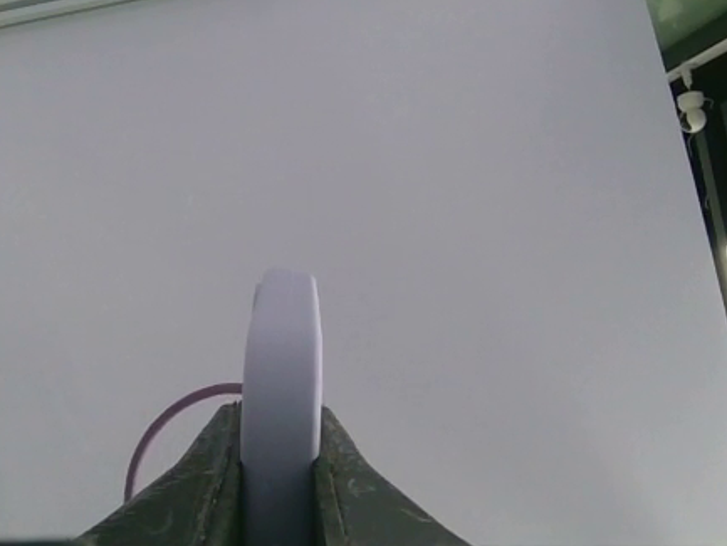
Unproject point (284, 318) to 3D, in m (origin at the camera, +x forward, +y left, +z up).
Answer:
(0.113, 0.013, -0.007)

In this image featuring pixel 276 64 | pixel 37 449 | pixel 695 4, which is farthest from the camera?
pixel 695 4

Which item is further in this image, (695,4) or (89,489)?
(695,4)

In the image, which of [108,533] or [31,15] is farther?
[31,15]

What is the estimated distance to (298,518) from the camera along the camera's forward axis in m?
0.10

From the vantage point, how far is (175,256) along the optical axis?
83.8cm

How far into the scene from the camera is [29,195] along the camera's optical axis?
2.677 ft

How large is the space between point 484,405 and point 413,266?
7.43 inches

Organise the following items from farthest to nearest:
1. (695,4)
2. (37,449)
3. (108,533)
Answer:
1. (695,4)
2. (37,449)
3. (108,533)

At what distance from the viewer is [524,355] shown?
2.933ft

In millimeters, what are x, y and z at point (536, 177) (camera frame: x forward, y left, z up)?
(914, -207, 114)

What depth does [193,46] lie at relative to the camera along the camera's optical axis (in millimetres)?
861

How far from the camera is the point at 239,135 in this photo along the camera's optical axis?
2.827 feet

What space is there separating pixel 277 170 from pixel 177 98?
5.75 inches

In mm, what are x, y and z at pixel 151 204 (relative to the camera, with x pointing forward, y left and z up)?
(839, 250, 81)

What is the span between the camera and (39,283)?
0.81 meters

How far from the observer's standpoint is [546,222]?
0.91 m

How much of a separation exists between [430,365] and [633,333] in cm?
25.6

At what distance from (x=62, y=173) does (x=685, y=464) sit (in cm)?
83.2

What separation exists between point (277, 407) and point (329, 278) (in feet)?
2.49

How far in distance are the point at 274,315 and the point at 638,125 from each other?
3.005 feet

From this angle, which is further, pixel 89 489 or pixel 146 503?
pixel 89 489

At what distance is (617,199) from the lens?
92.8cm
